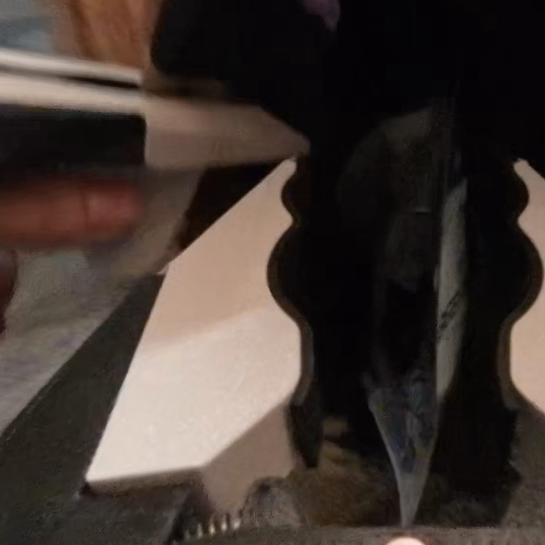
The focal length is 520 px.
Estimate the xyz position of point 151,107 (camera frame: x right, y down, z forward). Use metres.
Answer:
(-0.032, -0.047, 0.154)

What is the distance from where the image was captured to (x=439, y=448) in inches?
8.80

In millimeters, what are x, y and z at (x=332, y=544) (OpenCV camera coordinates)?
(7, 27, 55)

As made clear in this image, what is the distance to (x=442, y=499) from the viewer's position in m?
0.233

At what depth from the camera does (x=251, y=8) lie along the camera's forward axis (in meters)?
0.147

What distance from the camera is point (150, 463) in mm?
72

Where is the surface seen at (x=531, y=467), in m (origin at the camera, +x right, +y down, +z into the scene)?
(0.036, 0.027, 0.069)

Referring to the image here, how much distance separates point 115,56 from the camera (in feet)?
2.431

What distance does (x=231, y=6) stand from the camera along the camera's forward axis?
0.146 metres

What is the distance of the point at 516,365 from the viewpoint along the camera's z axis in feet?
0.232

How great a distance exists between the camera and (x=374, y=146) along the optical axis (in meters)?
0.163

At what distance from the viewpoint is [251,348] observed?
3.25 inches
